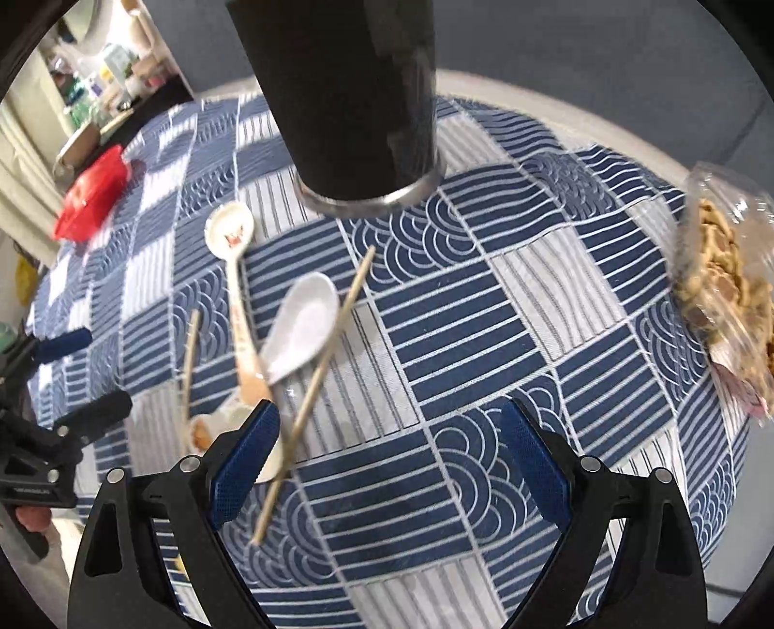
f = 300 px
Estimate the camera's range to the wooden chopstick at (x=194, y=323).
~0.177 m.
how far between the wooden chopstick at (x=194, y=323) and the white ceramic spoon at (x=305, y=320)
~0.098 m.
